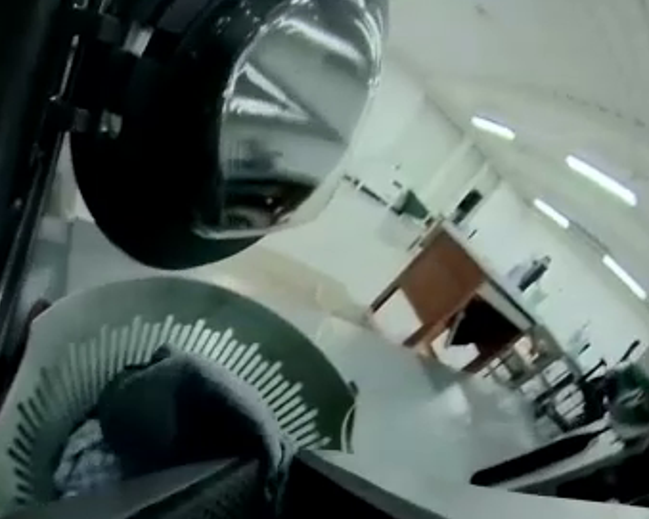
ok so the point at column 134, row 322 and the round white slotted basket @ column 223, row 351, which one is further away from the camera in this shot

The round white slotted basket @ column 223, row 351

distance from camera to the point at column 54, row 364?

Around 7.4in

Tell me the distance from the camera to the point at column 378, row 376.

Around 35.6in

Depth reading at the point at column 123, row 313?

Around 10.2in

the depth at the point at column 328, row 108?

Around 14.0in

